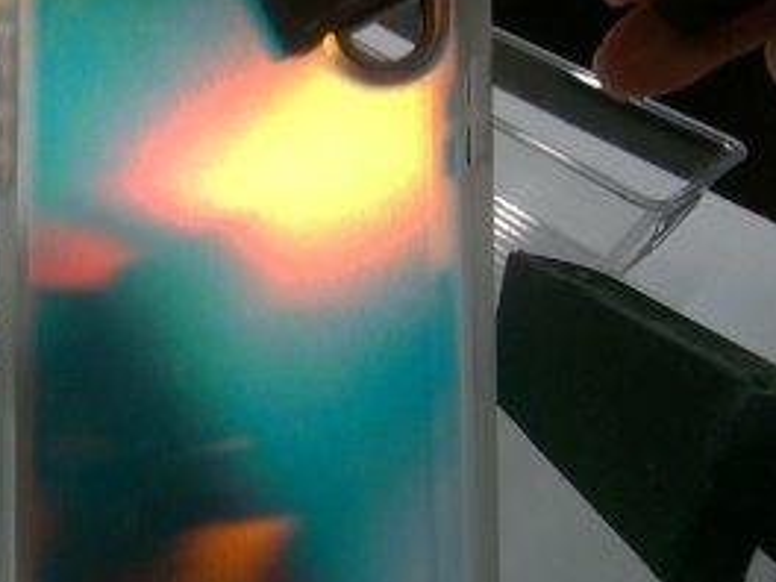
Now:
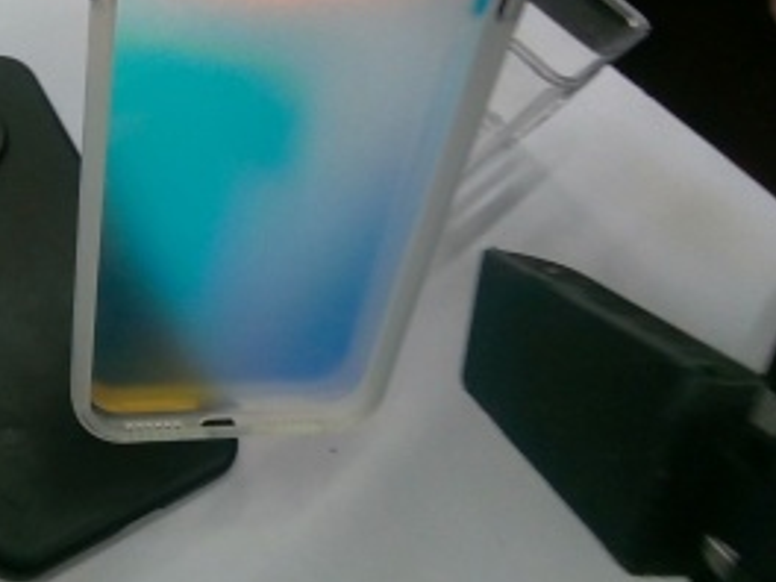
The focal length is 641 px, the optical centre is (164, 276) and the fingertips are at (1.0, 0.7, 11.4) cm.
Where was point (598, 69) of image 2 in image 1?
[698, 192]
